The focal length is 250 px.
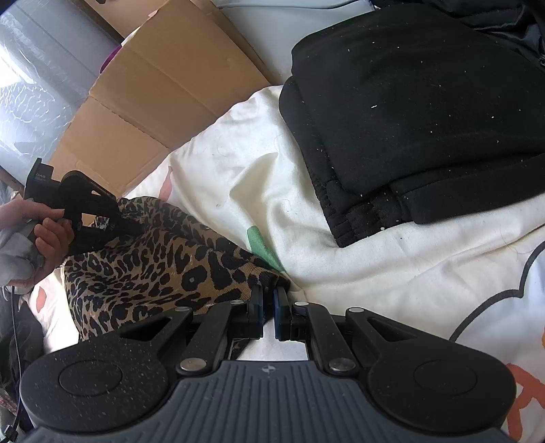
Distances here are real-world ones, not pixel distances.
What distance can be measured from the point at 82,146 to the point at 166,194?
28.3 centimetres

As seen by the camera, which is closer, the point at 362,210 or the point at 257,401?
the point at 257,401

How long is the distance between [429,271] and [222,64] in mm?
344

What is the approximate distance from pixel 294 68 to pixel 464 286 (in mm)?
278

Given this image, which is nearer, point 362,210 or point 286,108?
point 362,210

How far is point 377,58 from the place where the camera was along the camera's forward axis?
169 millimetres

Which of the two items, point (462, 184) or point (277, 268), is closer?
point (462, 184)

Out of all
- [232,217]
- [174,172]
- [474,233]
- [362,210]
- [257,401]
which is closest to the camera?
[257,401]

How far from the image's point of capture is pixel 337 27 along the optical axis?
245 mm

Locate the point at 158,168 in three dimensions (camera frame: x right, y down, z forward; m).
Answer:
(-0.196, -0.110, 0.406)

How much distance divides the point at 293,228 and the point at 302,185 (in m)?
0.038

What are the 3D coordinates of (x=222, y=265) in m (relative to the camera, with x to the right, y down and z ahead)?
(-0.034, 0.024, 0.179)

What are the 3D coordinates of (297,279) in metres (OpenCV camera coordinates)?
(0.017, 0.031, 0.159)

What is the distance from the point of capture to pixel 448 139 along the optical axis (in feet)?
0.366

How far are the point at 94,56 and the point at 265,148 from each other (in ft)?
1.922

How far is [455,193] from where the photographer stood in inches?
4.36

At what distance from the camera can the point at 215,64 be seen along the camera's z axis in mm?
292

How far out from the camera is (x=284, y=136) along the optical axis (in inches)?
8.93

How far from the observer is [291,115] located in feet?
0.756

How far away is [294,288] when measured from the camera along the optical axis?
0.157 metres

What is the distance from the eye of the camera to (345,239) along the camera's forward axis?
0.154m

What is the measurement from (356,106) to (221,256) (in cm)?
14.9

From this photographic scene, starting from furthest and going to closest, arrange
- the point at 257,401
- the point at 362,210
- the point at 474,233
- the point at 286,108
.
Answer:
1. the point at 286,108
2. the point at 362,210
3. the point at 474,233
4. the point at 257,401
